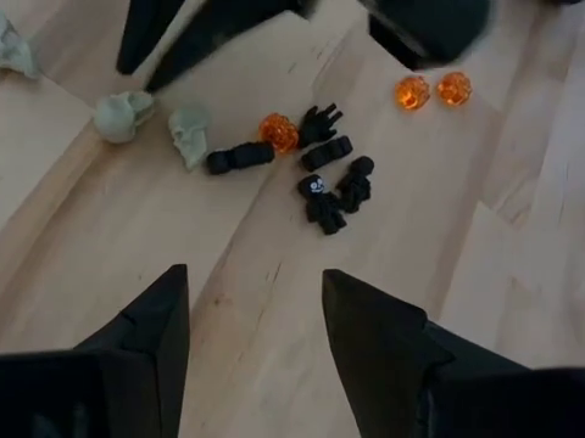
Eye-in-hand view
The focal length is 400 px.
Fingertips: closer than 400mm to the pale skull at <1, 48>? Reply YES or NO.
YES
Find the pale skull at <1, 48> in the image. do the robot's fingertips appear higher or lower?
lower
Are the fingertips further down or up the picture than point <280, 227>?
down
